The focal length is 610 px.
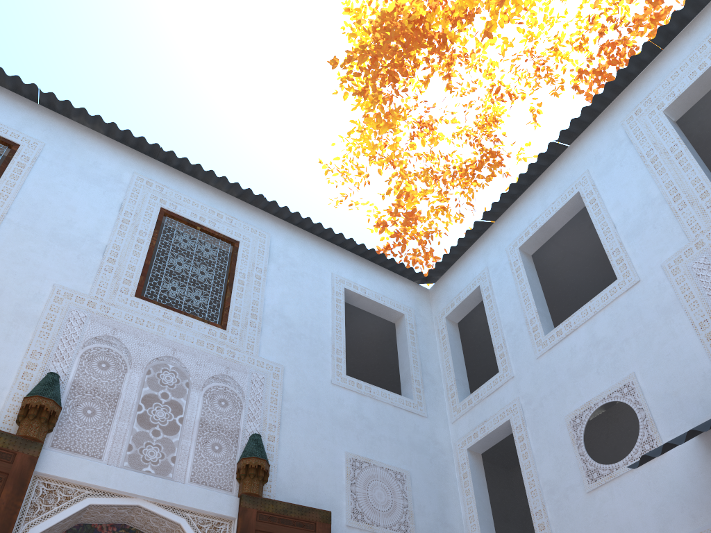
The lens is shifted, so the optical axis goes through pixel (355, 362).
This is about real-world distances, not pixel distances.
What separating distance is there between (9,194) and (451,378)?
3.54 metres

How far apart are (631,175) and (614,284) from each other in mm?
830

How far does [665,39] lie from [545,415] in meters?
2.82

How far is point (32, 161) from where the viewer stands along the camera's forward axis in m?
4.17

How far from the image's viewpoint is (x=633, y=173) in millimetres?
4183

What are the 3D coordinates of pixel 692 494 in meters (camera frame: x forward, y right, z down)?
(3.08, 1.71, 0.67)

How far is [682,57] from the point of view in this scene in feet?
13.6

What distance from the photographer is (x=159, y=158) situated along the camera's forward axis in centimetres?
493

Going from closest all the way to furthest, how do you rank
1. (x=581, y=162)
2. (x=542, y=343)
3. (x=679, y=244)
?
1. (x=679, y=244)
2. (x=542, y=343)
3. (x=581, y=162)

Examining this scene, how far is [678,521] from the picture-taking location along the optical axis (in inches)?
122

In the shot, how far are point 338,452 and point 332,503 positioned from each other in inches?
15.8

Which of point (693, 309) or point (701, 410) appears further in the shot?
point (693, 309)

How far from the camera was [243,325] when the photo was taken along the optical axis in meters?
4.39

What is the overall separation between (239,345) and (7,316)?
4.69ft

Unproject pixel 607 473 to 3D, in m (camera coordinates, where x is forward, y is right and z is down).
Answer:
(3.55, 1.47, 0.65)

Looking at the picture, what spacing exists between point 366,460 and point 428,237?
21.3ft

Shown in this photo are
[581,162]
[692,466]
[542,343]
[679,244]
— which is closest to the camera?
[692,466]

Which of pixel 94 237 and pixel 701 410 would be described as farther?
pixel 94 237

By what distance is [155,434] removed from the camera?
3514 millimetres

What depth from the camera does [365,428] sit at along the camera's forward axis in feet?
14.7

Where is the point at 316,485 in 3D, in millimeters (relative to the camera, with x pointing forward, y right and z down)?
(3951, -255, 799)

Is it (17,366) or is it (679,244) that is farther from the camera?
(679,244)

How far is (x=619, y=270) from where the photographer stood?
3989 millimetres
